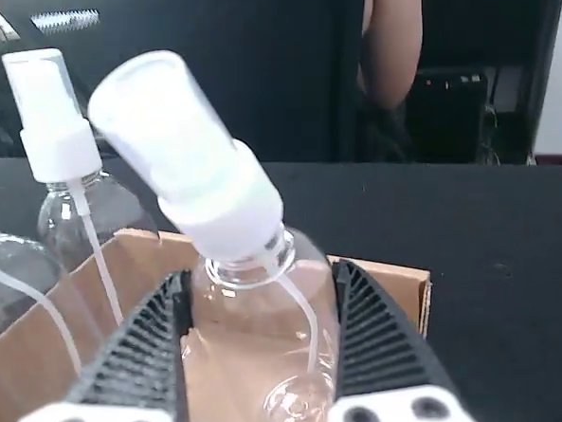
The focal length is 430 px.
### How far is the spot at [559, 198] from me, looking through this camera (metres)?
0.276 metres

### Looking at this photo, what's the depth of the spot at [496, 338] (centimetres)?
20.4 centimetres

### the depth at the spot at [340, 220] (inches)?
11.6 inches

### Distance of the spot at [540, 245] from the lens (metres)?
0.247 metres

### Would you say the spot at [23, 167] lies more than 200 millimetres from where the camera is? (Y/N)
Y

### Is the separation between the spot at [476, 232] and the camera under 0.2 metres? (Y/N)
N

